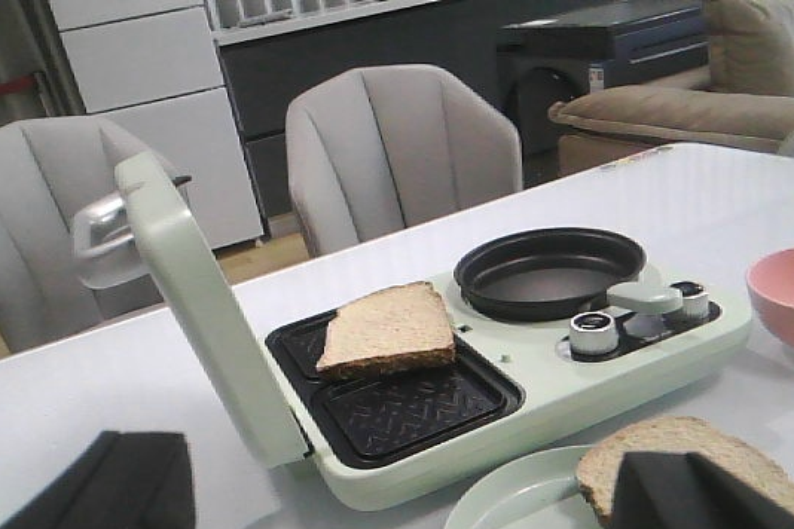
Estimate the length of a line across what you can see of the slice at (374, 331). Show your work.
Physical size: about 10.1 cm
Endpoints: (326, 339), (448, 320)
Size in the image = sqrt((448 - 326)^2 + (339 - 320)^2) = 123 px
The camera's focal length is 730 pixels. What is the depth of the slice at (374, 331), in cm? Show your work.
Distance from the camera = focal length * physical size / size in the image = 730 * 10.1 / 123 = 59.9 cm
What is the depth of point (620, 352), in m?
0.525
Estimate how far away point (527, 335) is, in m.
0.573
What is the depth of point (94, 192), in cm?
165.1
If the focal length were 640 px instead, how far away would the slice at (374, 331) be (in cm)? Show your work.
Distance from the camera = focal length * physical size / size in the image = 640 * 10.1 / 123 = 52.6 cm
